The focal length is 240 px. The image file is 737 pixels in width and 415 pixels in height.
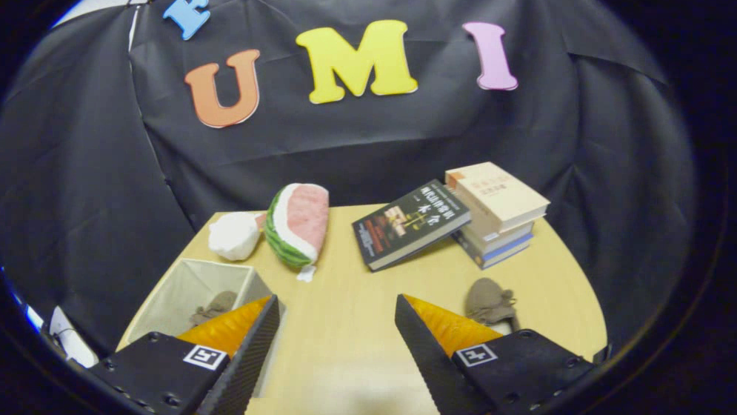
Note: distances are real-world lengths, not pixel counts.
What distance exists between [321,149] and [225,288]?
578 mm

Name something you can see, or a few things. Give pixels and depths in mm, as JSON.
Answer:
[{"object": "dark book", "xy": [409, 224], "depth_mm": 541}, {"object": "watermelon-slice plush", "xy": [300, 224], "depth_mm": 527}, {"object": "wooden table", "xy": [344, 339], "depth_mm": 366}, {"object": "storage box", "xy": [189, 279], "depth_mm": 367}]

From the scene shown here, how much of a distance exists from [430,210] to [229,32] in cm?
97.2

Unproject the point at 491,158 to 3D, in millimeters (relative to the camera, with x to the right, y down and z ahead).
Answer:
(460, -196, 785)

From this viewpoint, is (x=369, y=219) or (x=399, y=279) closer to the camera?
(x=399, y=279)

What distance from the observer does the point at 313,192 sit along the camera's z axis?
0.645 meters

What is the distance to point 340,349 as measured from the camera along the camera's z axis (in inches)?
13.57

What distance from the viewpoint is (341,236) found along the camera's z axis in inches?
25.98

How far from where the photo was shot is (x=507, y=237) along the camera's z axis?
1.556 feet

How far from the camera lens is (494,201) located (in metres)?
0.493

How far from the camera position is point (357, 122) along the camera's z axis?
725 mm

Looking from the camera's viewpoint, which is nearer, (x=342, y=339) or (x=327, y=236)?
(x=342, y=339)

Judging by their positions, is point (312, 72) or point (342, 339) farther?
point (312, 72)

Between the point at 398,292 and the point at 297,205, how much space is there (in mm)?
327

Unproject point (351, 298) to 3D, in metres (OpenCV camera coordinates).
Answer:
(-0.031, 0.214, 0.458)

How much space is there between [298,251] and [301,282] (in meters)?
0.090

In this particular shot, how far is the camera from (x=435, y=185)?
1.964 feet

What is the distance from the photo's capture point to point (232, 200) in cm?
88.6
